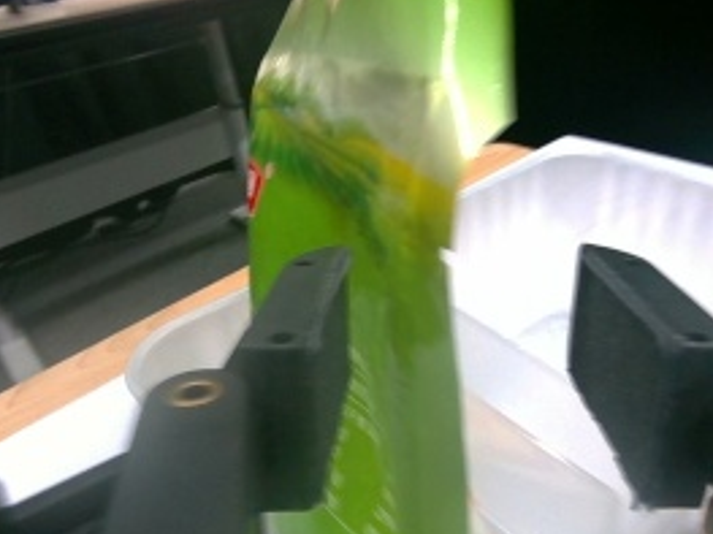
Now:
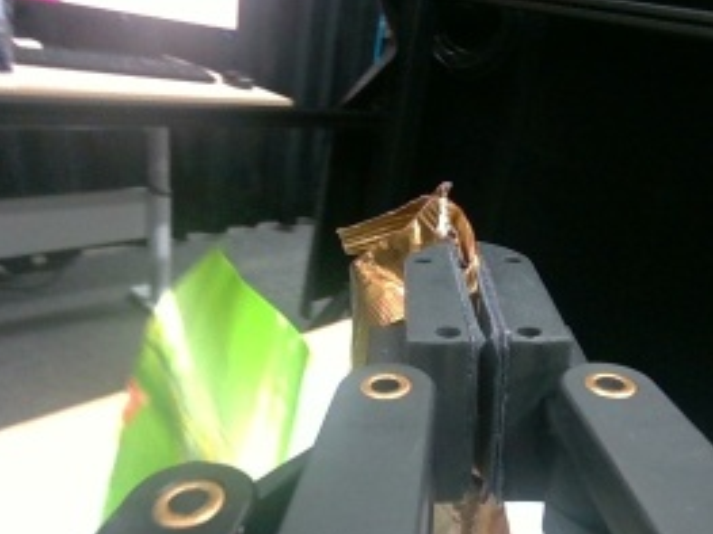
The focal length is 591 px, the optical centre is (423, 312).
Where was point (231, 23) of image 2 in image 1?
out of view
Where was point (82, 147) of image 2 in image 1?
[148, 80]
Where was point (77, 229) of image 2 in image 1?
[166, 162]
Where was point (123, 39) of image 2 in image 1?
out of view
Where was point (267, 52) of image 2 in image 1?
out of view
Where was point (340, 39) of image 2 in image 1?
out of view
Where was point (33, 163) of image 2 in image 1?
[110, 109]
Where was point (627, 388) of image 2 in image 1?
on the gripper
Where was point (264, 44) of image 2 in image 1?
out of view
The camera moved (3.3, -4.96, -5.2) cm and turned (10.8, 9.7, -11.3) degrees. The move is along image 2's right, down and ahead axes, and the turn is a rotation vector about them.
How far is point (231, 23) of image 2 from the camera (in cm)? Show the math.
Same point in image 1: out of view, so can't triangulate
Estimated depth ≈ 176.0 cm
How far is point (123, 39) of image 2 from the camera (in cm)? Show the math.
Same point in image 1: out of view, so can't triangulate
Estimated depth ≈ 154.8 cm
